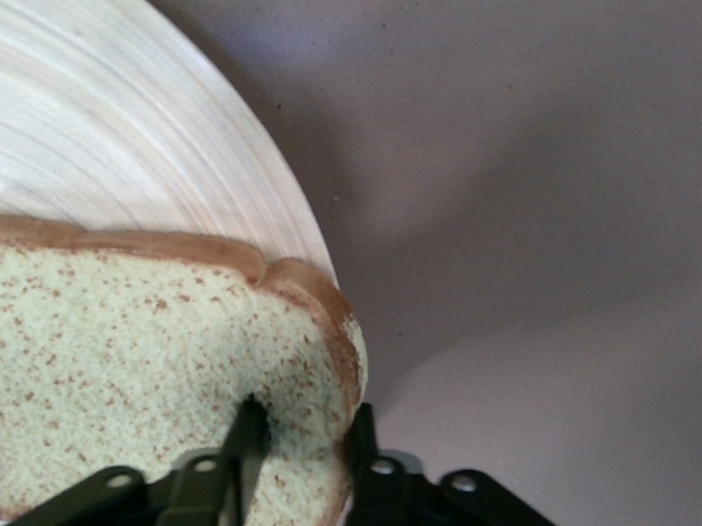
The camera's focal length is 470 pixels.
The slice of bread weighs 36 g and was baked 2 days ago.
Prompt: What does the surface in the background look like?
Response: A plain, smooth greyish surface

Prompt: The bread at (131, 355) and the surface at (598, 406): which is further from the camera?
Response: The surface at (598, 406) is the more distant one.

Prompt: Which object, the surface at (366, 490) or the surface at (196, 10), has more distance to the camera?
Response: The surface at (196, 10) is deeper.

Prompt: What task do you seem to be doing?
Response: Picking up or placing a slice of bread

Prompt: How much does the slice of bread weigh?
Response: The slice of bread weighs 36 g.

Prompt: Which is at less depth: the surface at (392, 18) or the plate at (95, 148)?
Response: I'd say the plate at (95, 148).

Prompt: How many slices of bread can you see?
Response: I can see one slice of bread.

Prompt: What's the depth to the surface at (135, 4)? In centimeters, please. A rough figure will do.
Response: Approximately 12 centimetres.

